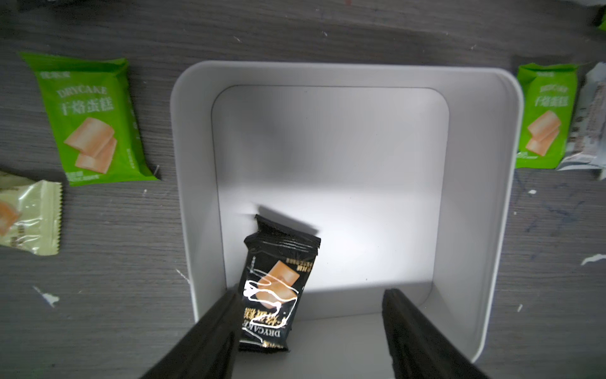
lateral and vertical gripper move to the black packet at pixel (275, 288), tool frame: left by 0.8 inches / down by 1.4 inches
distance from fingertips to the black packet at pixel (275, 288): 2.2 inches
